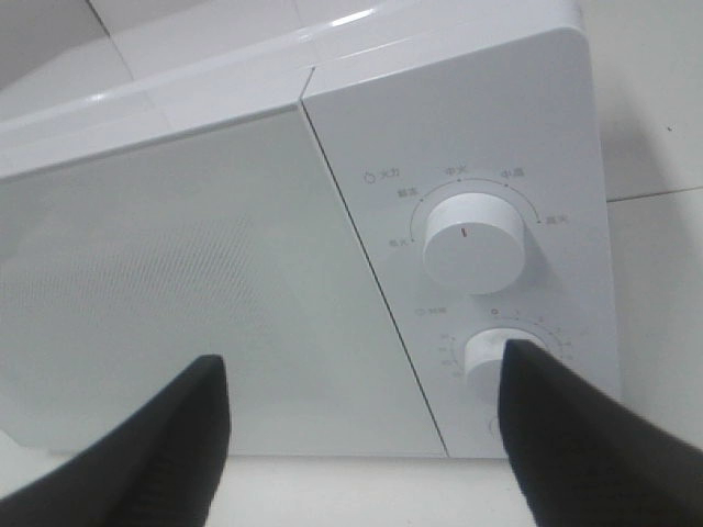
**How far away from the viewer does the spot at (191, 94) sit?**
241 millimeters

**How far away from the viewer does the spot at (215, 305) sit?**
263 millimeters

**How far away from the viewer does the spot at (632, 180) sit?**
495 millimeters

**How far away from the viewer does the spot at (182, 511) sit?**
94 millimeters

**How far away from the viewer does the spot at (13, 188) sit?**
240 millimeters

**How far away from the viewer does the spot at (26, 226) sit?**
253 millimeters

